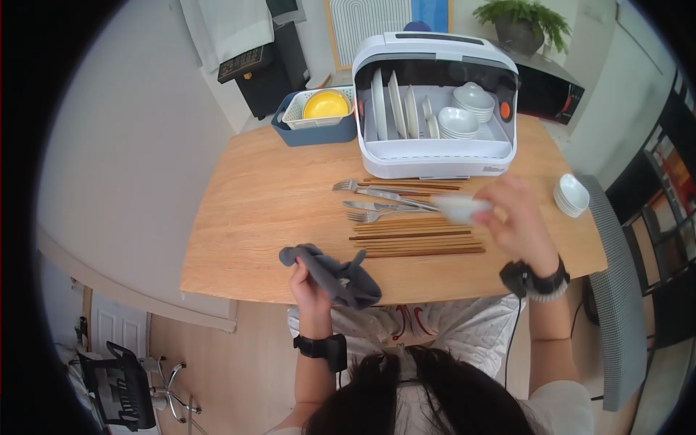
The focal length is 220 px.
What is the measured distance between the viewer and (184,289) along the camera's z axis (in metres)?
0.448

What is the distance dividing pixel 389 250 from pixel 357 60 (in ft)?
1.253

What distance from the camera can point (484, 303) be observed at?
575mm

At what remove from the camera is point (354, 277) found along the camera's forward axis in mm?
366

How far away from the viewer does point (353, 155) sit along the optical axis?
1.830 ft

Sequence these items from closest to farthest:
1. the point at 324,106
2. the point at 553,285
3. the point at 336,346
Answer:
1. the point at 553,285
2. the point at 336,346
3. the point at 324,106

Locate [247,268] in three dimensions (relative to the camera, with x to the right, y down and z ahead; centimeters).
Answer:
(-29.5, 8.1, 43.6)

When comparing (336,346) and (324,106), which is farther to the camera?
(324,106)

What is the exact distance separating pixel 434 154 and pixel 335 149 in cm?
27.1

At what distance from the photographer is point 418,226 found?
17.63 inches

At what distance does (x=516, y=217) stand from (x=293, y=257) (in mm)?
315

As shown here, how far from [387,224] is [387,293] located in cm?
14.0

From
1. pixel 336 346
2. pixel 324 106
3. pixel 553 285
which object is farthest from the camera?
pixel 324 106

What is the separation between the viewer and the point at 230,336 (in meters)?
1.147

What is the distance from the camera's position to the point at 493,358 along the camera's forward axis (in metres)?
0.465

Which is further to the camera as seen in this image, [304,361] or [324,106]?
[324,106]

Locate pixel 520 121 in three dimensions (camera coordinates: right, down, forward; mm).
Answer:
(476, -374, 565)

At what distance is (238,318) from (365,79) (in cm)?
150.5

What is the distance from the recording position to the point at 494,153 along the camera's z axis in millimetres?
480

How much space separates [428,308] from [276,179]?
28.54 inches

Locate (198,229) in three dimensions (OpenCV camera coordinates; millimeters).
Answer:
(-536, -11, 501)

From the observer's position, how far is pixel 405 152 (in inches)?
19.43
